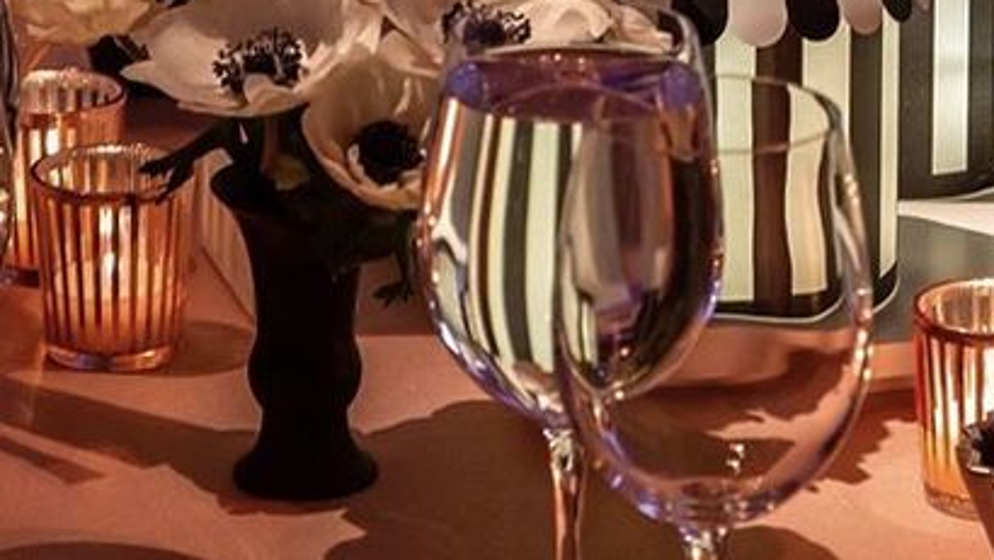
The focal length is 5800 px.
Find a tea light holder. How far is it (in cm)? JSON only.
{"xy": [980, 362], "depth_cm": 180.7}
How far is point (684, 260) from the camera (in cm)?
154.6
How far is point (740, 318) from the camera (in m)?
1.57
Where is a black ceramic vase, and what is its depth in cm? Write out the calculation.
Location: (296, 360)
Edge pixels: (253, 180), (318, 500)
Size in pixels = √((318 − 253)² + (500 − 180)²) = 327 px
Physical size ≈ 10.2 cm
Distance = focal length × physical size / size in pixels = 5800 × 10.2 / 327 = 180.9 cm
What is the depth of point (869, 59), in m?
1.92
